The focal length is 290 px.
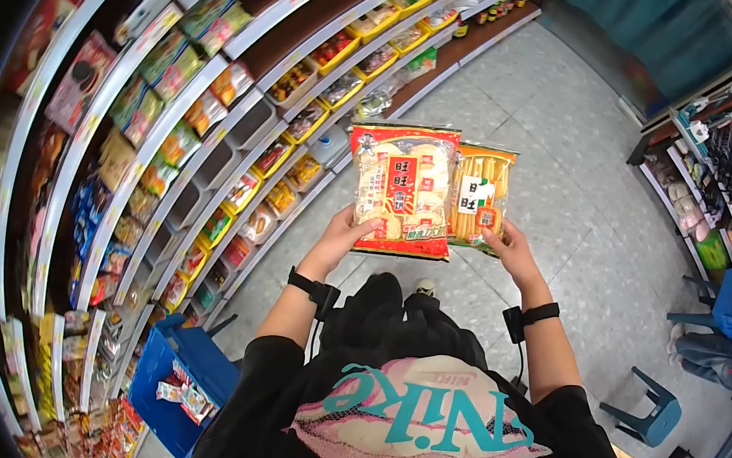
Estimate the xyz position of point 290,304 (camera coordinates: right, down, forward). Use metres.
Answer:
(-0.123, 0.116, 0.443)

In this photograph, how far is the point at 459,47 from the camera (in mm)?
1371

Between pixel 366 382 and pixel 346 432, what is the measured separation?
0.069 metres

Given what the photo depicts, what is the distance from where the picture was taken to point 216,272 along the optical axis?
1.380m

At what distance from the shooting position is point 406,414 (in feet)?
0.799

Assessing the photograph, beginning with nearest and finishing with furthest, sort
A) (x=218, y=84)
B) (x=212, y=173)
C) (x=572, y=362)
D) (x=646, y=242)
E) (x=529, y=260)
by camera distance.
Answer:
1. (x=572, y=362)
2. (x=529, y=260)
3. (x=218, y=84)
4. (x=212, y=173)
5. (x=646, y=242)

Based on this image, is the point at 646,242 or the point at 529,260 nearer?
the point at 529,260

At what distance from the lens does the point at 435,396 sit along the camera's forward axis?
27.1 cm

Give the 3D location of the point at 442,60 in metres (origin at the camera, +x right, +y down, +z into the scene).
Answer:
(0.376, -0.924, 1.368)

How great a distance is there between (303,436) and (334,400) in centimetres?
6.1

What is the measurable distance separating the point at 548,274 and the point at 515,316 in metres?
1.066

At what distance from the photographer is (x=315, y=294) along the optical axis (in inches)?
18.97

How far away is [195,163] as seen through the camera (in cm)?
73.6

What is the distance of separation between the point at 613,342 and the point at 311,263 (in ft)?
5.767

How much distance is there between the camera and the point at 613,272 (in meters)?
1.187

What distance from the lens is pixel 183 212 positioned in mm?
888

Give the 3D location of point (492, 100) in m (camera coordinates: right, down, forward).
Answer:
(0.672, -0.724, 1.405)

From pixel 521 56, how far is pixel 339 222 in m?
1.668

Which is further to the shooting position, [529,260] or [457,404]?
[529,260]

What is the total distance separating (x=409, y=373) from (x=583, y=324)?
4.871 ft

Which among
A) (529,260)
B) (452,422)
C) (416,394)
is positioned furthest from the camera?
(529,260)

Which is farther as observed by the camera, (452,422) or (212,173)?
(212,173)

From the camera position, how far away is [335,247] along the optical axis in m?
0.494
